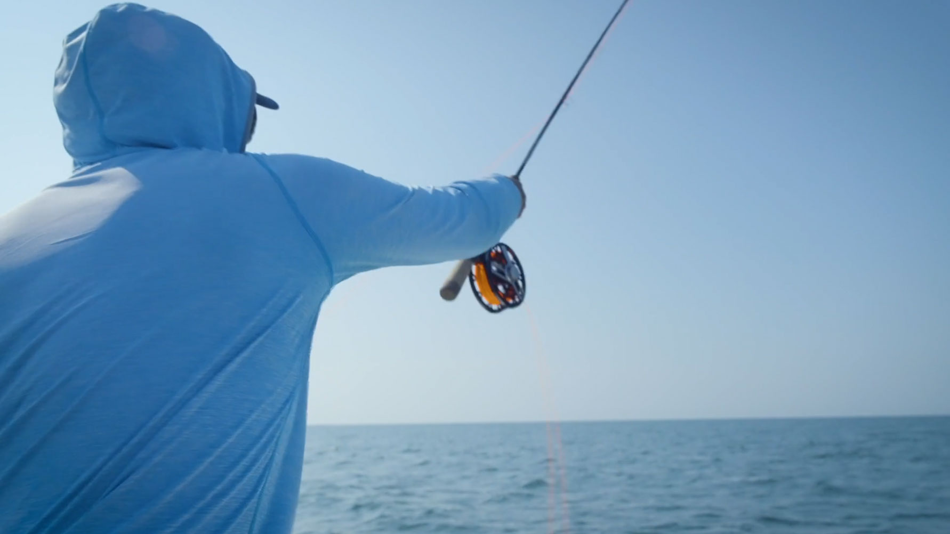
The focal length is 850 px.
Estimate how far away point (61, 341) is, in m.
0.600
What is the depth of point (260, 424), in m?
0.638
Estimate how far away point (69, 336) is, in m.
0.599
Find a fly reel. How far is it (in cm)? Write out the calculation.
Location: (498, 278)
Edge pixels: (493, 246), (501, 310)
Apparent size = √((501 − 493)² + (310 − 246)²) = 64 px
Real size ≈ 10.5 cm
Distance = focal length × real size ÷ apparent size = 850 × 10.5 ÷ 64 = 139.5 cm
